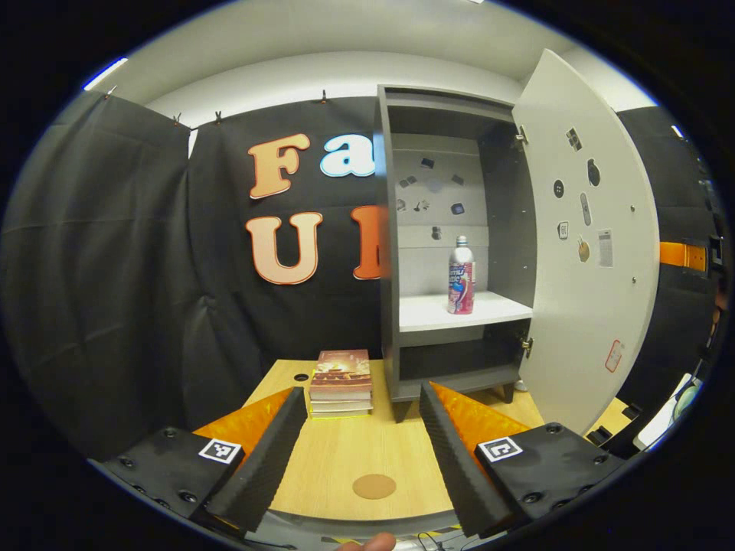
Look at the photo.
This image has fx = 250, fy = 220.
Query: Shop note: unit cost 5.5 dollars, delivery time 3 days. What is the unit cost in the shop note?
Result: 5.5 dollars
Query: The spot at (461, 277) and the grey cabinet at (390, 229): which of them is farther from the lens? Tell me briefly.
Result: The spot at (461, 277) sits farther back.
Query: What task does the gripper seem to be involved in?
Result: It seems to be reaching toward an open cabinet, perhaps to handle the item inside or the door.
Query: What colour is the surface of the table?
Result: Light yellowish wood
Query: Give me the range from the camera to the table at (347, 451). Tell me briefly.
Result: 44.8 cm or so.
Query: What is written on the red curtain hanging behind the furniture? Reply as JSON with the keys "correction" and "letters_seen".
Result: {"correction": "The curtain is black, not red.", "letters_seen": ["F", "a", "U", "a partly hidden letter"]}
